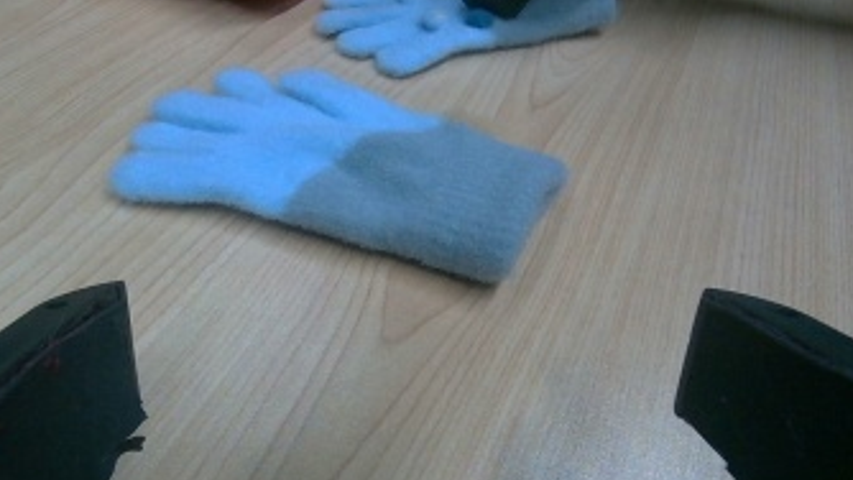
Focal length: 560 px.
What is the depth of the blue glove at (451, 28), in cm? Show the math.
Physical size ≈ 13.1 cm
Opposite edges: (317, 28), (601, 28)
Apparent size = 601 - 317 = 284 px
Distance from the camera = focal length × physical size / apparent size = 560 × 13.1 / 284 = 25.8 cm
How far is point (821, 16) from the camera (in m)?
0.288
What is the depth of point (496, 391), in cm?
13.4
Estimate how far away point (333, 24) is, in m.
0.244
